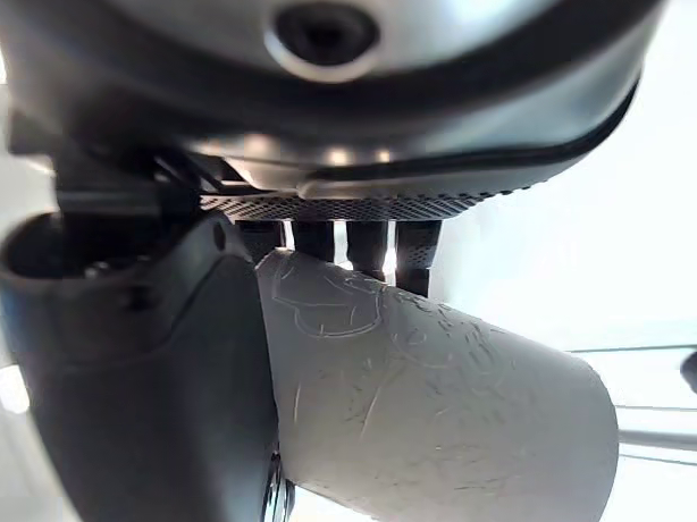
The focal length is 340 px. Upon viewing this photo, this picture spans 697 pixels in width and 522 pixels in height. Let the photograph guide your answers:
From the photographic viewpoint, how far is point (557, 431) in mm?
84

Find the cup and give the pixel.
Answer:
(444,386)

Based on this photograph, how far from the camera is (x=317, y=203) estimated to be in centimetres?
7.2

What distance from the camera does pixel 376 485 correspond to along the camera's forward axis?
0.079 m

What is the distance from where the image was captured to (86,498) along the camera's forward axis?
0.174 ft

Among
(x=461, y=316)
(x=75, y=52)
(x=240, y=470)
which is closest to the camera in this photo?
(x=75, y=52)

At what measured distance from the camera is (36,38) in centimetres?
4.2

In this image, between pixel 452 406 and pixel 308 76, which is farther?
pixel 452 406

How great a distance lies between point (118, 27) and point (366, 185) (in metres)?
0.039

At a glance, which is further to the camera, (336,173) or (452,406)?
(452,406)

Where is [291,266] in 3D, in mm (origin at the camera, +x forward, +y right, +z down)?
(110, -18, 2)

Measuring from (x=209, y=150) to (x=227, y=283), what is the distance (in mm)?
22

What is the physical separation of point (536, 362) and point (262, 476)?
0.077m

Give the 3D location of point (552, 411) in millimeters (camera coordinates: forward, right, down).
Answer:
(87, 53, 39)

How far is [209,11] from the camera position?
42 mm

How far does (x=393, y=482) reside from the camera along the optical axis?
79 millimetres

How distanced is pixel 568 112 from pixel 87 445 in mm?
89

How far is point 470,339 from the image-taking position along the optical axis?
9.7 centimetres
